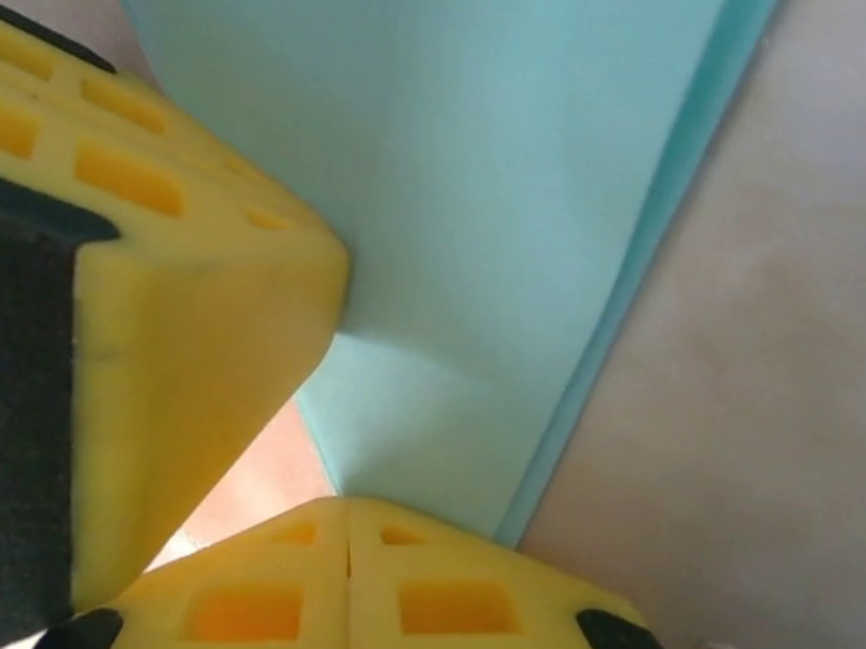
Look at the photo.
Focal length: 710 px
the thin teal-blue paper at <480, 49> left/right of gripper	right
